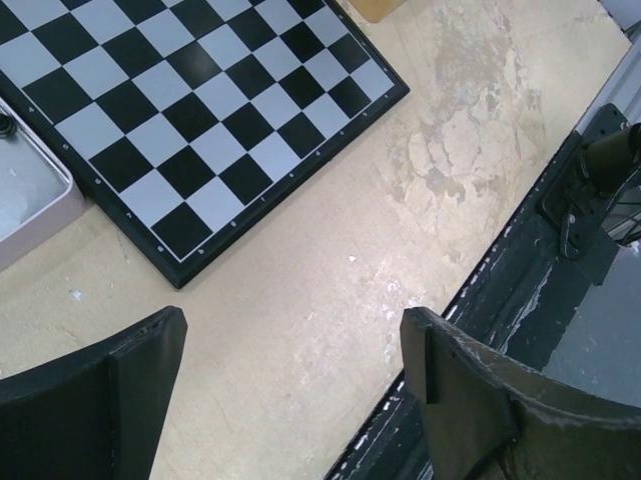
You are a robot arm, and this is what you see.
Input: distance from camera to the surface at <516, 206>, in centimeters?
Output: 45.2 cm
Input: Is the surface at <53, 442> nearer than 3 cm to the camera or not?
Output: no
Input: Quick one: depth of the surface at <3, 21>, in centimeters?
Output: 29.7 cm
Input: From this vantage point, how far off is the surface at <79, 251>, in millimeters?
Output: 299 mm
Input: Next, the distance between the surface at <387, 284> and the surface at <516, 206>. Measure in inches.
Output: 7.1 in
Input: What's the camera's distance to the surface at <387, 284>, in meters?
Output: 0.379 m
